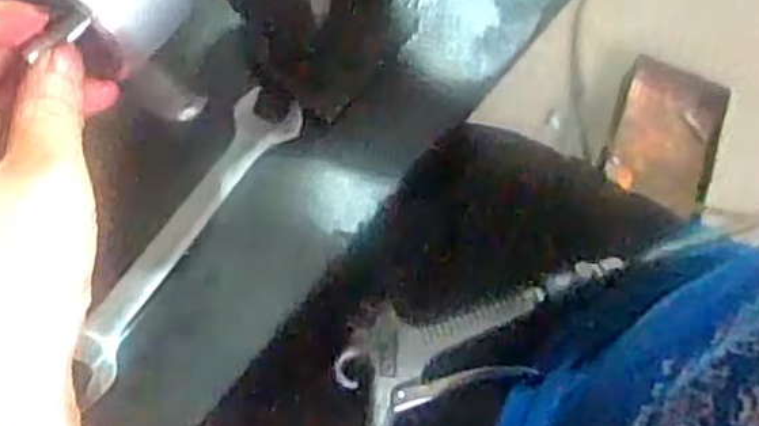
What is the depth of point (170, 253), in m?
0.411
